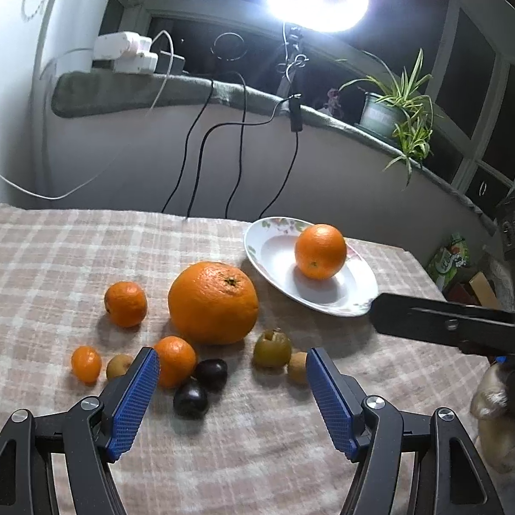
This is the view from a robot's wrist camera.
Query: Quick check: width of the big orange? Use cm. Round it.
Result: Roughly 7 cm.
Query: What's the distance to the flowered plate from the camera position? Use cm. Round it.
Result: Roughly 31 cm.
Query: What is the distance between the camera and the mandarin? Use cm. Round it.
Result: Roughly 20 cm.
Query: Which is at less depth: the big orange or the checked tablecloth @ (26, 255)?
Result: The big orange.
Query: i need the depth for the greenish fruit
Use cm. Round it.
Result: Roughly 20 cm.
